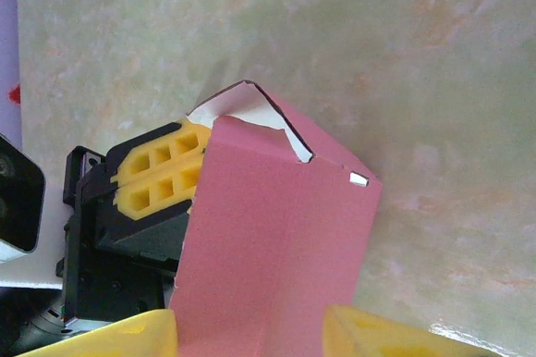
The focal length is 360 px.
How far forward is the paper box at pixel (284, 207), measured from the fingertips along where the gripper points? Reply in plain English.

The paper box at pixel (284, 207) is 0.012 m ahead.

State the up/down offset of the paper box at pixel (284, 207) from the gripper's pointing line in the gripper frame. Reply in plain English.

I'd say 0.028 m up.

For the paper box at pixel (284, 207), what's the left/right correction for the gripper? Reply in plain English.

It comes to 0.009 m right.

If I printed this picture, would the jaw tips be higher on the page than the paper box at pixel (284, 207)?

No.

